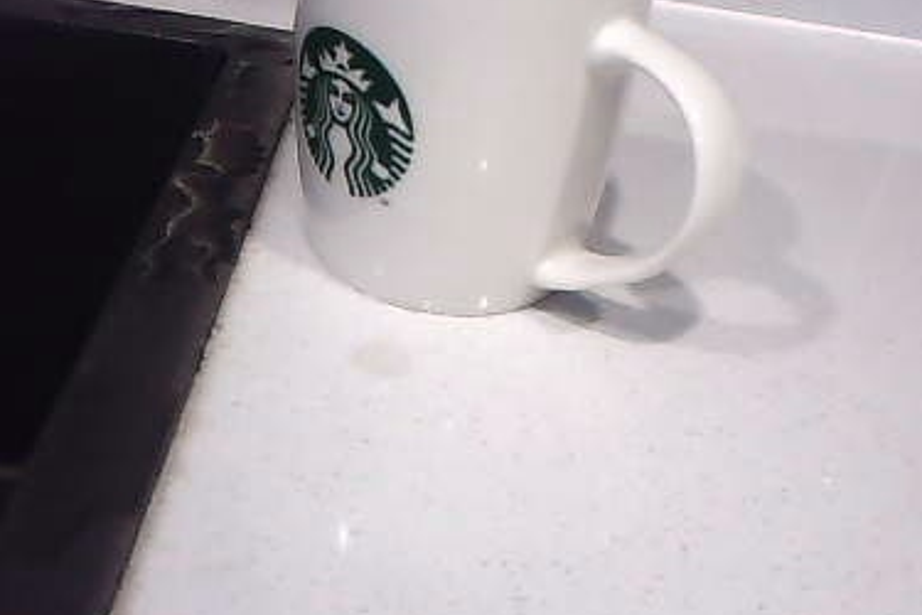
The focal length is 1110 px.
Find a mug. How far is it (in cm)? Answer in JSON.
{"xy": [473, 30], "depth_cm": 23.9}
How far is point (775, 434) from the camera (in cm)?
27.5
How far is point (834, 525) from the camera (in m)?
0.252
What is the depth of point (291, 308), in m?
0.281
